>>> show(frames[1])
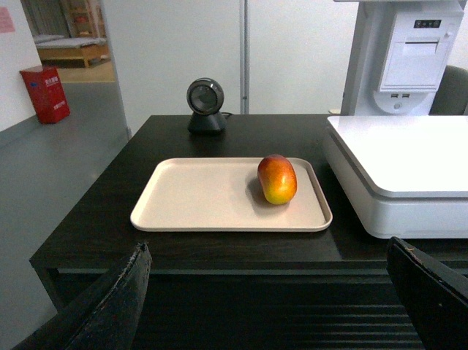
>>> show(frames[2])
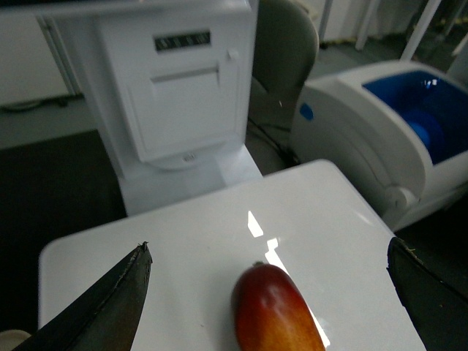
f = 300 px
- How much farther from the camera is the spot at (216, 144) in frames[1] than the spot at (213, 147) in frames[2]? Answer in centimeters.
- 32.6 cm
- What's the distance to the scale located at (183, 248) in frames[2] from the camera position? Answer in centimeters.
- roughly 32.6 cm
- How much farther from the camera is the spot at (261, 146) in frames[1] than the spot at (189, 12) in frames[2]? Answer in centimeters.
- 43.5 cm
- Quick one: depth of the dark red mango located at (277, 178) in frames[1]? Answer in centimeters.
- roughly 45.6 cm
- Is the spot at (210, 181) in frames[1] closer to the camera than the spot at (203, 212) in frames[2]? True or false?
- false
